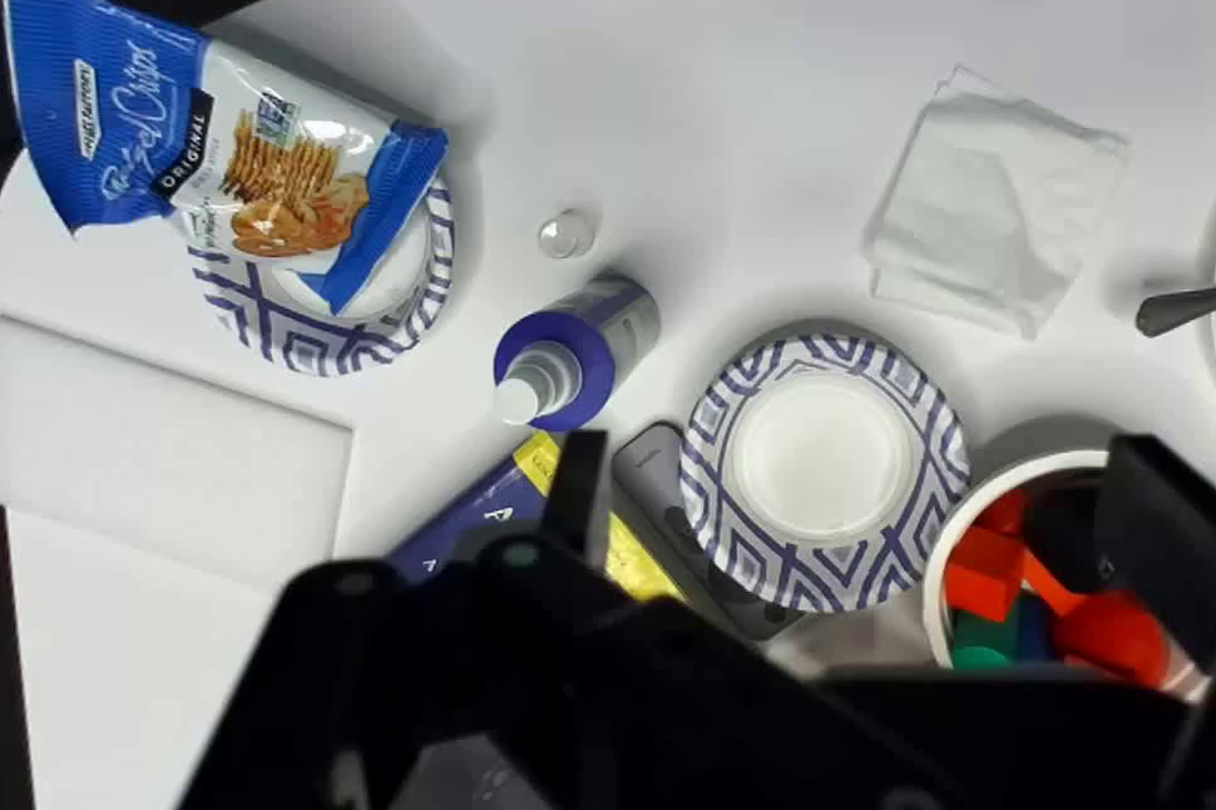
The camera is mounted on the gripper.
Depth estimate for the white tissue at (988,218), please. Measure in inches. 18.9 inches.
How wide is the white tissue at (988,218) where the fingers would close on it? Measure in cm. 10.5 centimeters.
